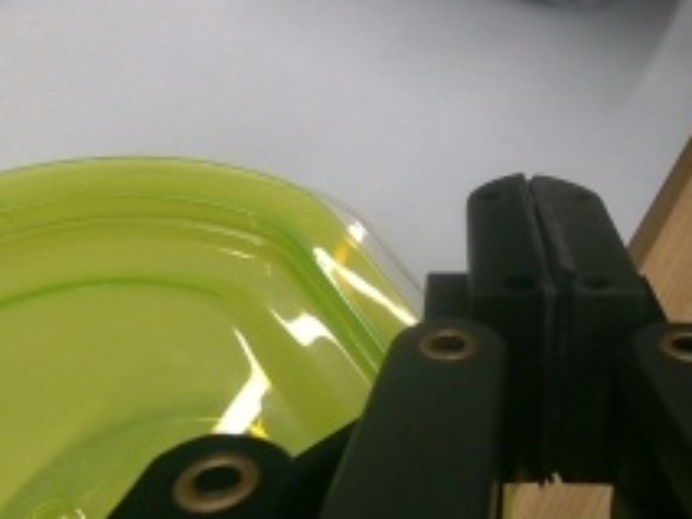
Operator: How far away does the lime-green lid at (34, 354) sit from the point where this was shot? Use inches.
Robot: 6.4 inches
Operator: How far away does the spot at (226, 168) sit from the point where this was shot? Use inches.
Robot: 7.4 inches
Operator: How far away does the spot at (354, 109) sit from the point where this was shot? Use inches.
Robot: 8.0 inches
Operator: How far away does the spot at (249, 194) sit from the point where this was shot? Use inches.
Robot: 7.1 inches
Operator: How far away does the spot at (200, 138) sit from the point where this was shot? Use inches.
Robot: 7.8 inches
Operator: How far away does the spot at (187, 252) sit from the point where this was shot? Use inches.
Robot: 7.0 inches
